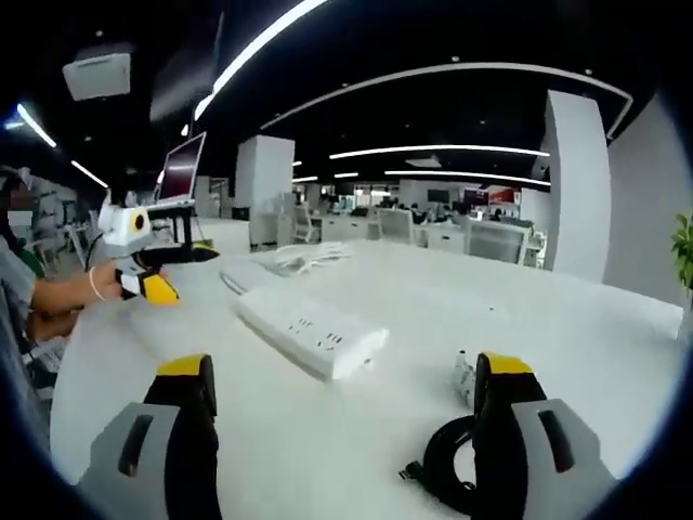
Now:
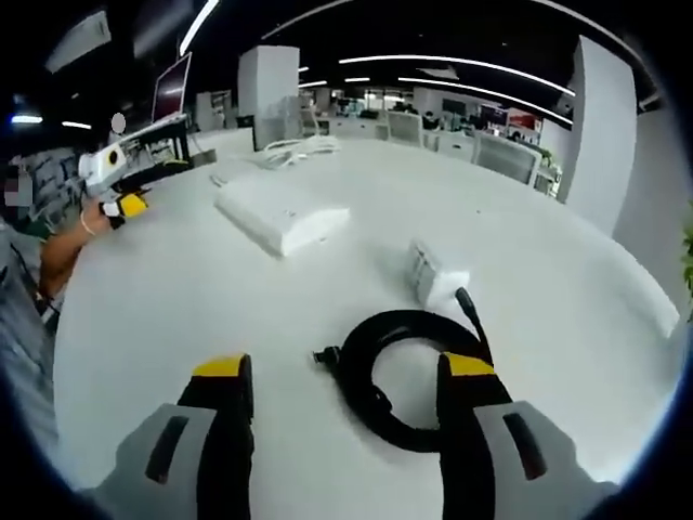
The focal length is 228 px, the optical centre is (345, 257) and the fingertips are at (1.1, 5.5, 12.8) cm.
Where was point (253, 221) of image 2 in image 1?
[296, 348]
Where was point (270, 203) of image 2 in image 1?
[307, 325]
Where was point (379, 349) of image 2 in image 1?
[454, 451]
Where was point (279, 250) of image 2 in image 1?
[328, 376]
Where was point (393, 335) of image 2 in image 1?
[462, 438]
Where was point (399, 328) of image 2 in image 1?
[465, 433]
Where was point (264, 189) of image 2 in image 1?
[293, 305]
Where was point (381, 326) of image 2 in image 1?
[450, 435]
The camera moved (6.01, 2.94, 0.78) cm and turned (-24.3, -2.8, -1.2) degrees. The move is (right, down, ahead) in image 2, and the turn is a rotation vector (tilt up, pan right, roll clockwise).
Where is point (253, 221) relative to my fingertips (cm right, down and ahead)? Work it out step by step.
In image 1: (296, 348)
Lens distortion: small
Corrected for the turn = (296, 348) rotated by (24.3, 2.8, 1.2) degrees = (310, 246)
Shift in x = 310 − 253 = 57 px
Pixels from centre = 310 − 345 = -35 px
Depth = (focal length × move right − pixels from centre × move ahead) / shift = (228 × 6.01 − (-35) × 0.78) / 57 = (1370.28 − (-27.3)) / 57 = 1397.58 / 57 = 24.5 cm
Right of the camera ≈ -10.5 cm
Down from the camera ≈ -4.2 cm
From the fingertips = (right, down, depth) − fingertips = (-10.5, -4.2, 24.5) − (1.1, 5.5, 12.8) = (-11.6, -9.7, 11.7) cm
Would closing now pinch that exact spot? no
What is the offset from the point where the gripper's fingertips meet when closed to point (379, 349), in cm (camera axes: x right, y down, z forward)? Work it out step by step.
In image 1: (454, 451)
Lens distortion: too large to triangulate
Depth ≈ 13.3 cm
Right of the camera ≈ 2.1 cm
Down from the camera ≈ 5.7 cm
From the fingertips = (right, down, depth) − fingertips = (2.1, 5.7, 13.3) − (1.1, 5.5, 12.8) = (1.0, 0.2, 0.5) cm
Would closing now pinch that exact spot? maybe
